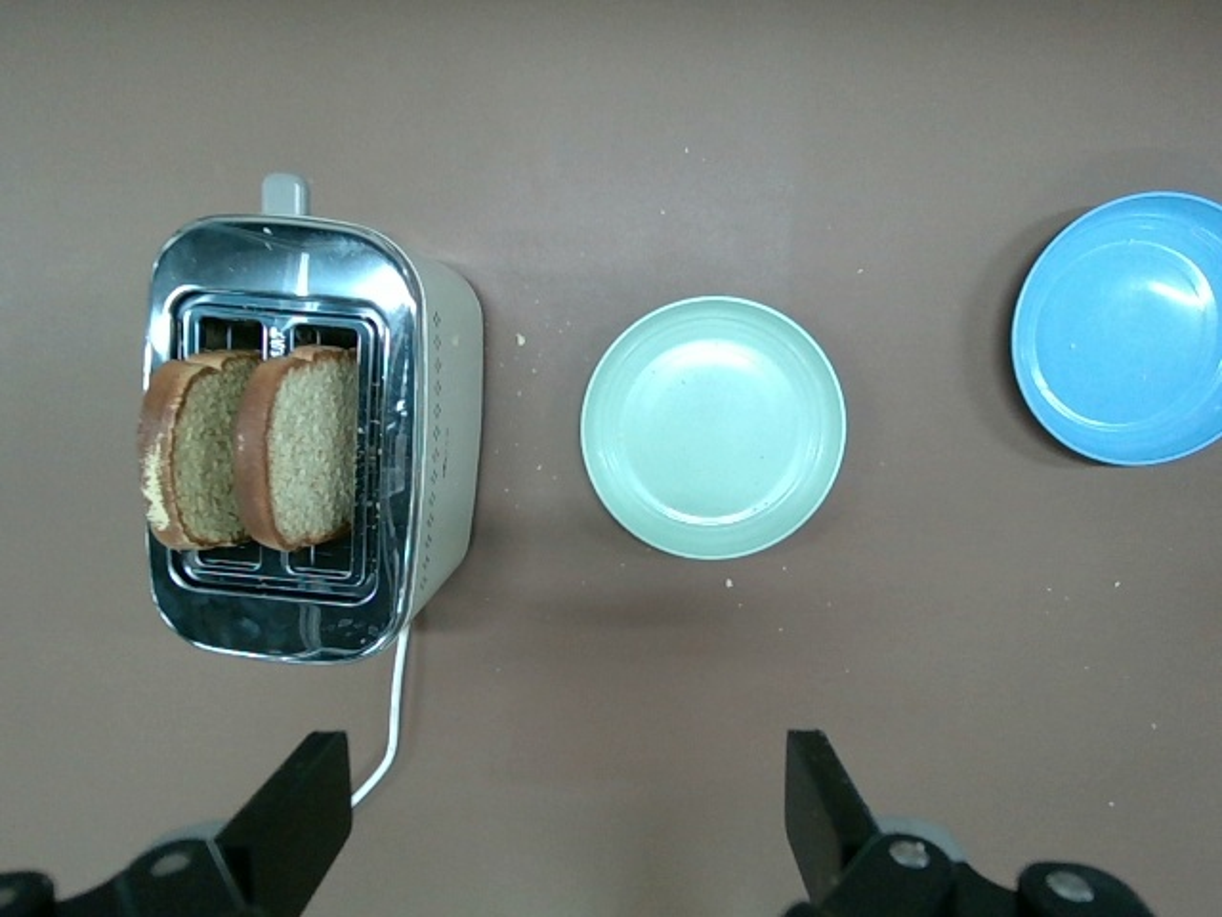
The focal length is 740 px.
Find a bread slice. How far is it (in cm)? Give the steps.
Location: (193, 396)
Endpoints: (188, 550), (201, 353)
Apparent size = sqrt((201 - 188)^2 + (550 - 353)^2) = 197 px
Real size ≈ 10.2 cm
Distance = focal length * real size / apparent size = 740 * 10.2 / 197 = 38.3 cm
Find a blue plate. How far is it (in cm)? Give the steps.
Location: (1117, 335)
Endpoints: (1116, 201), (1116, 463)
Apparent size = 463 - 201 = 262 px
Real size ≈ 19.3 cm
Distance = focal length * real size / apparent size = 740 * 19.3 / 262 = 54.5 cm
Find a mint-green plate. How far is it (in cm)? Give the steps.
Location: (715, 421)
Endpoints: (581, 427), (844, 427)
Apparent size = 844 - 581 = 263 px
Real size ≈ 19.8 cm
Distance = focal length * real size / apparent size = 740 * 19.8 / 263 = 55.7 cm
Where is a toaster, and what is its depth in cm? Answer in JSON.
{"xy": [270, 281], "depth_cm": 39.0}
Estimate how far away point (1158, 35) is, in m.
0.533
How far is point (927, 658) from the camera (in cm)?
60.3
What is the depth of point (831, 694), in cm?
60.9
